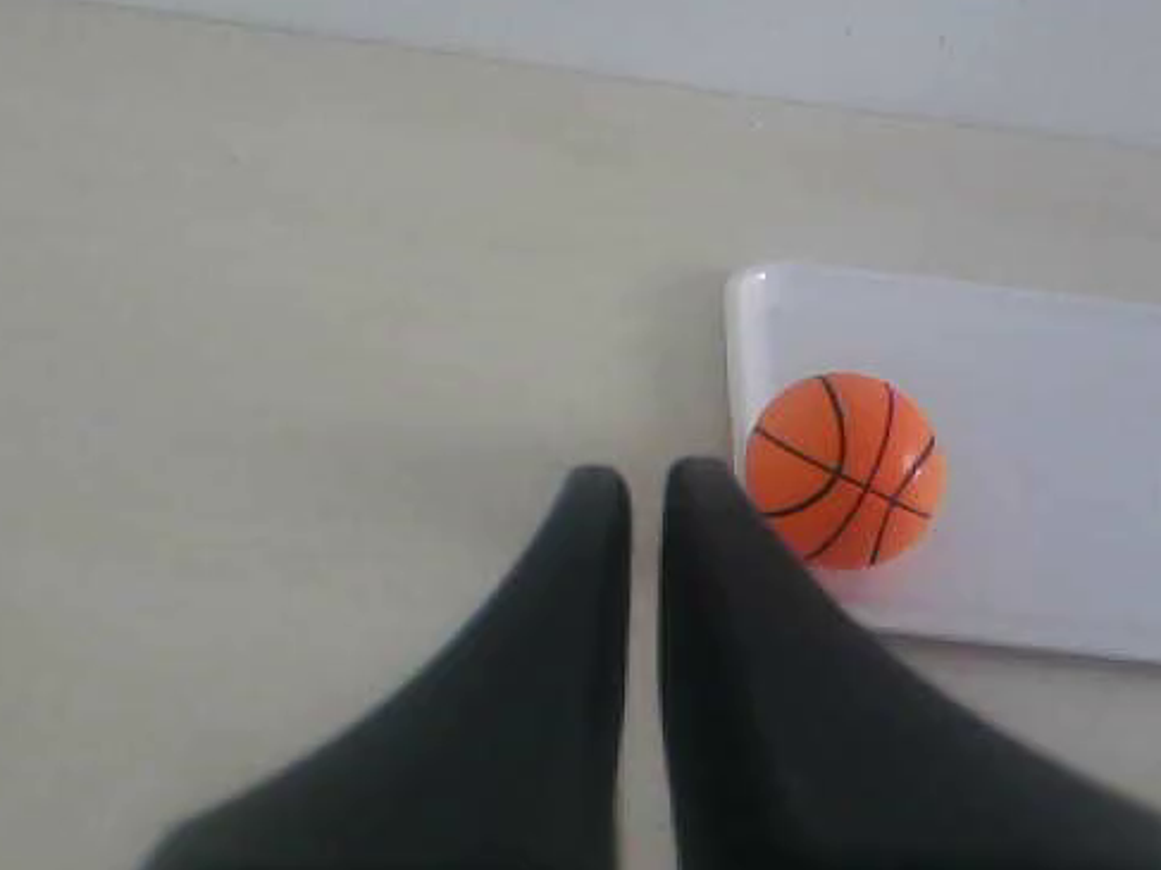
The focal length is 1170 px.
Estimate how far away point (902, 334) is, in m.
0.50
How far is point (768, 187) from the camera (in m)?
0.60
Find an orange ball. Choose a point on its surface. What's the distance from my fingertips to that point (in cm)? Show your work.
Where the fingertips would meet: at (662, 600), depth ~ 12.0 cm
Orange ball: at (842, 468), depth ~ 34.1 cm
Ahead = object depth - fingertip depth = 34.1 - 12.0 = 22.1 cm
Right of the fingertips ~ 5.5 cm
Down from the fingertips ~ 2.1 cm
Total distance = sqrt(ahead**2 + right**2 + down**2) = sqrt(22.1**2 + 5.5**2 + 2.1**2) = 22.9 cm
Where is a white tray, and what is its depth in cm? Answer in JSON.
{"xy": [1126, 463], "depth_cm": 44.0}
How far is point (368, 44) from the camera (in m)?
0.69
